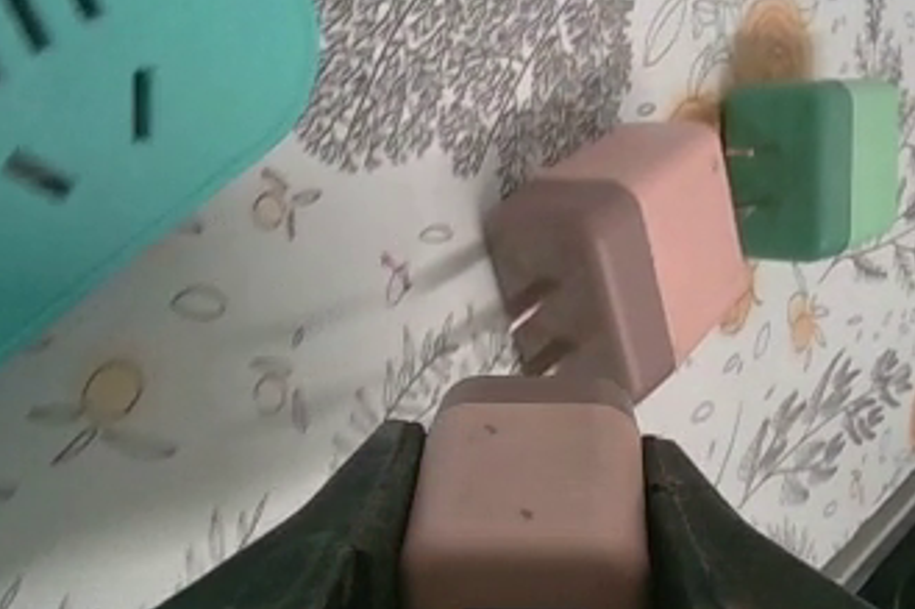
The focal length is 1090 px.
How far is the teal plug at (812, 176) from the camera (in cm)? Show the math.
Real span ≈ 3.9 cm
Endpoints: (812, 84), (812, 260)
Apparent span = 260 - 84 = 176 px
Depth = focal length · real span / apparent span = 1090 · 3.9 / 176 = 24.2 cm
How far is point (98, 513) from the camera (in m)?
0.151
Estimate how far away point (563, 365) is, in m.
0.202
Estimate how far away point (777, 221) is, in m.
0.252
